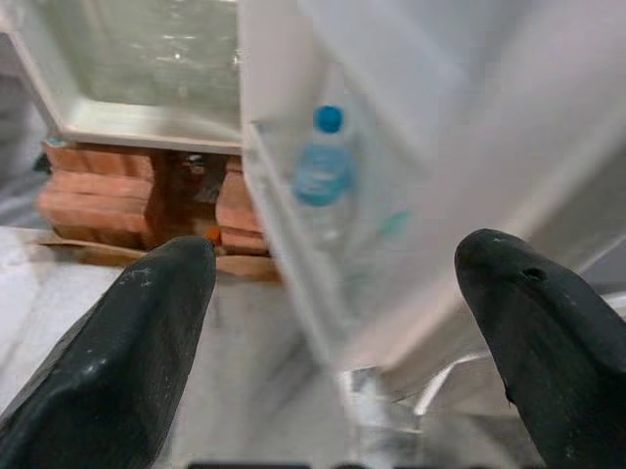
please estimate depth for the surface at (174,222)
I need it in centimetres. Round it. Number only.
90
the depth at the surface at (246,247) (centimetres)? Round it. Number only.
81
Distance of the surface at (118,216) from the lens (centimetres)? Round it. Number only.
78
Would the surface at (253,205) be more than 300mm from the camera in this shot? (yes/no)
Yes.
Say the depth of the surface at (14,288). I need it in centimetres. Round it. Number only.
80
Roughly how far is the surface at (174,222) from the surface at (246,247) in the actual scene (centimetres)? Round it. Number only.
21
